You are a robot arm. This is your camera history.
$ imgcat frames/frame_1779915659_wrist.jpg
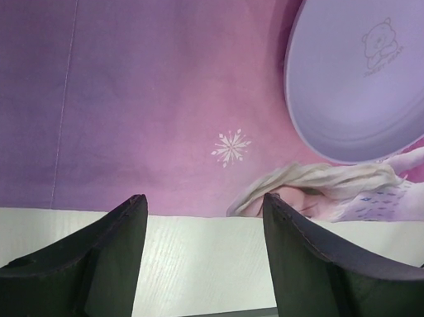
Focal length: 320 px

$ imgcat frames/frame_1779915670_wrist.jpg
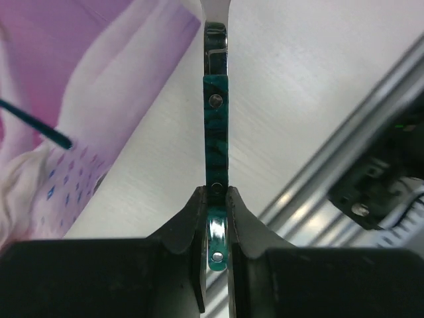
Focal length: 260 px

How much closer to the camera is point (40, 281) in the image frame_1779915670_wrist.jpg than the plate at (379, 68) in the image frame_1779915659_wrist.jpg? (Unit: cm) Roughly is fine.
25 centimetres
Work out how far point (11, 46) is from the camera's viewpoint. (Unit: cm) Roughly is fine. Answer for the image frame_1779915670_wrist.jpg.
21 centimetres
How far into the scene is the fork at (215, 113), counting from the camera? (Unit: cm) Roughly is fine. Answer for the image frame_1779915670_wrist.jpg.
13 centimetres
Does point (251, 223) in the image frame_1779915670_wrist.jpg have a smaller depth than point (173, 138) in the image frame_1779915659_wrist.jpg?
Yes
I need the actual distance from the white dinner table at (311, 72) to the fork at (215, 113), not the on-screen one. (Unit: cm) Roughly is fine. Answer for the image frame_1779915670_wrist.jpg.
15 centimetres
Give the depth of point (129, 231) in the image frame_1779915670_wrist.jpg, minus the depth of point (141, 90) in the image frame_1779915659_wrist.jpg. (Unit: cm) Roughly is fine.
5 centimetres
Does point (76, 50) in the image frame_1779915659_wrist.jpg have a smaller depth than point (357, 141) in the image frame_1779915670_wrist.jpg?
Yes
